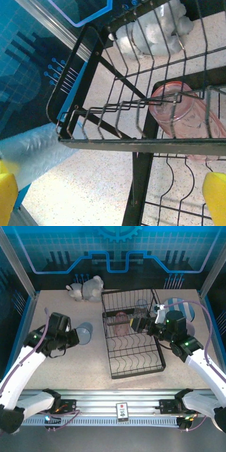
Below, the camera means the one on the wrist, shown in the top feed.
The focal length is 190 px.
> Is the pink tumbler at [189, 122] leftward or rightward of the gripper? Reply in plain English.
Right!
> Still short of the pink tumbler at [189, 122] after the jaws advance 7 cm straight ahead? Answer yes or no.
Yes.
